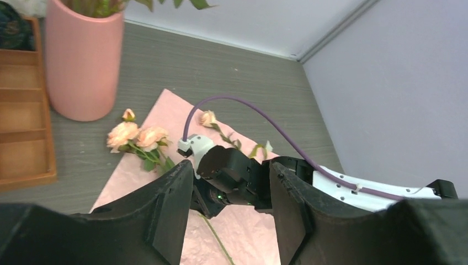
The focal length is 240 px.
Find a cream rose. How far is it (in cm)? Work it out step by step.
Location: (124, 132)
Edges: (108, 147), (134, 123)
Apparent size = sqrt((134 - 108)^2 + (147 - 123)^2) = 35 px
Physical size ≈ 7.0 cm
Depth = focal length * physical size / apparent size = 240 * 7.0 / 35 = 48.0 cm
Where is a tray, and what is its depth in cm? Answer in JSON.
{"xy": [28, 170], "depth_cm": 42.0}
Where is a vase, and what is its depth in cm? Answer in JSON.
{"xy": [83, 38], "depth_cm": 32.0}
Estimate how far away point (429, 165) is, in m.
0.719
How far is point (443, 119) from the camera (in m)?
0.691
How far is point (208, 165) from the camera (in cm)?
36.1
